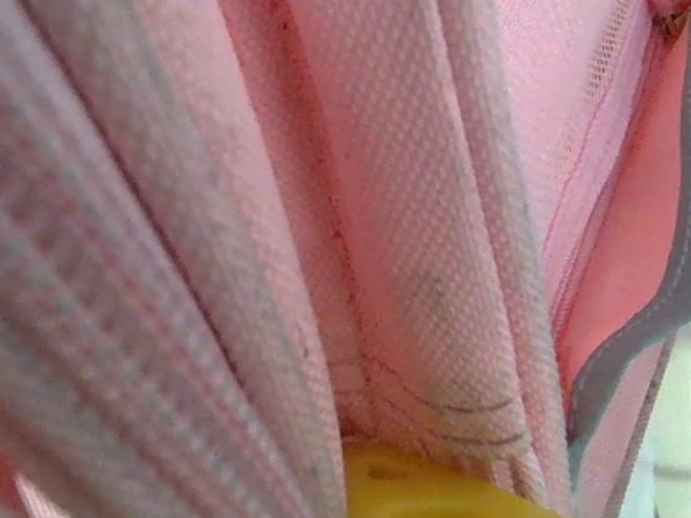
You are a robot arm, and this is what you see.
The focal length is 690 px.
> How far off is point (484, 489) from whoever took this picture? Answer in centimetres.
Roughly 7.7 cm.
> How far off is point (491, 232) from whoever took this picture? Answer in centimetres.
Roughly 6.8 cm.
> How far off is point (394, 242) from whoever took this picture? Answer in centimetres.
Roughly 7.0 cm.
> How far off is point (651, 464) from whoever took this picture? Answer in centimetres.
Roughly 69.7 cm.
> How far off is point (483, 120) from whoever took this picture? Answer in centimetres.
Roughly 6.3 cm.
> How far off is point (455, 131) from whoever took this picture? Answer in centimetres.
Roughly 6.3 cm.
